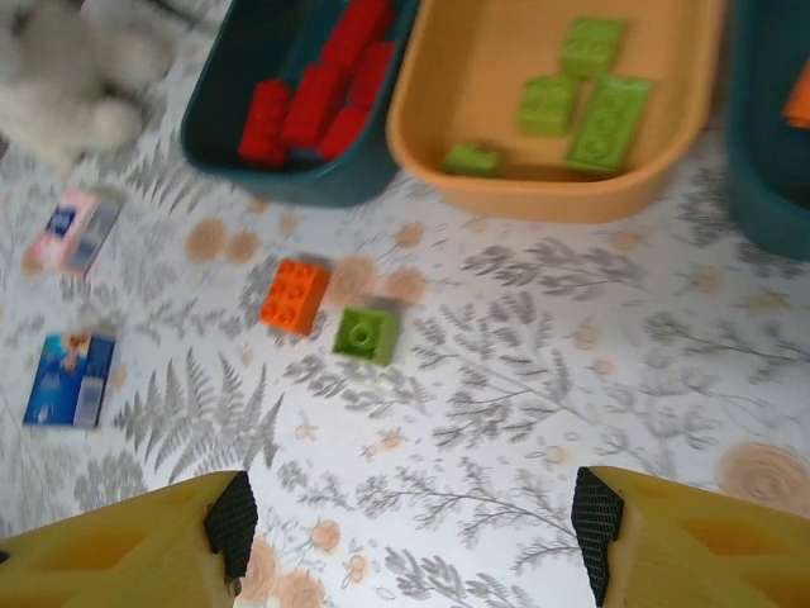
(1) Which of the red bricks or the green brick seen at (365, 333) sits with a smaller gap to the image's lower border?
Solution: the green brick
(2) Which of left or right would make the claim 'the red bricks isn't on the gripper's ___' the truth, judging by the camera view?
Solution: right
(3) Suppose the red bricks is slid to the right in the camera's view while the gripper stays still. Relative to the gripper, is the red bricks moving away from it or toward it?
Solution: toward it
